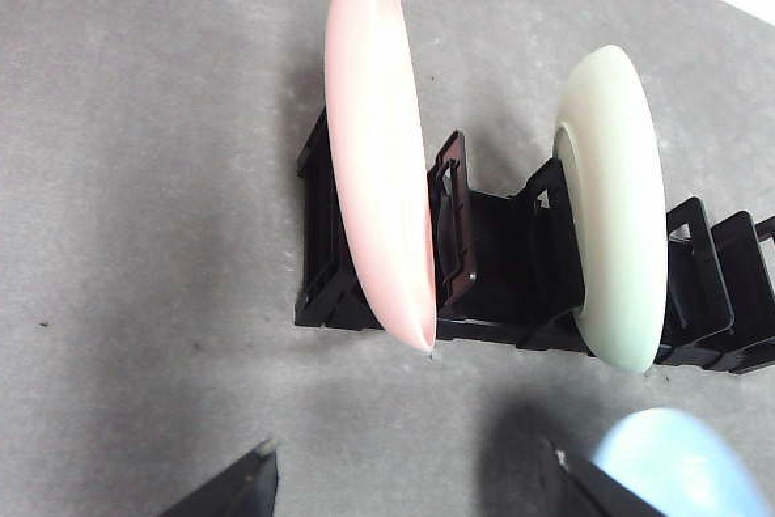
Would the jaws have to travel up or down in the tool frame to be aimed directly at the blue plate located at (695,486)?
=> To aim directly at the blue plate located at (695,486), the end effector must shift, in its own frame, down.
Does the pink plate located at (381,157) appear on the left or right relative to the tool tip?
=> Pretty sure it's left.
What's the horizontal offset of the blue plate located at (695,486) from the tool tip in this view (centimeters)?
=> Roughly 16.8 cm to the right.
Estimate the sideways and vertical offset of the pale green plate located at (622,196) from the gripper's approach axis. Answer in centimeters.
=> To center the pale green plate located at (622,196) on the tool axis, the gripper moves 10.4 cm to the right and 2.2 cm up.
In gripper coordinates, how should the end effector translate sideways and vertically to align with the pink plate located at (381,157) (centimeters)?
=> The sideways and vertical offset from the gripper's axis to the pink plate located at (381,157) is 1.2 cm to the left and 4.7 cm up.
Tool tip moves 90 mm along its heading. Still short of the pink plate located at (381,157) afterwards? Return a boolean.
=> true
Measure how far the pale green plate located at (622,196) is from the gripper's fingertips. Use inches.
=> That's about 8.7 in.
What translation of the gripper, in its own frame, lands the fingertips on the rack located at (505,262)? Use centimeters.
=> The fingertips will meet the rack located at (505,262) after a gripper-frame move of 7.0 cm to the right, 4.8 cm down and 32.4 cm forward.
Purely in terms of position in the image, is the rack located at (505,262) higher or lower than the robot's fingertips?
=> The rack located at (505,262) is higher in the image.
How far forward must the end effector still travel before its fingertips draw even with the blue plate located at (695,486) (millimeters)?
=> About 192 mm.
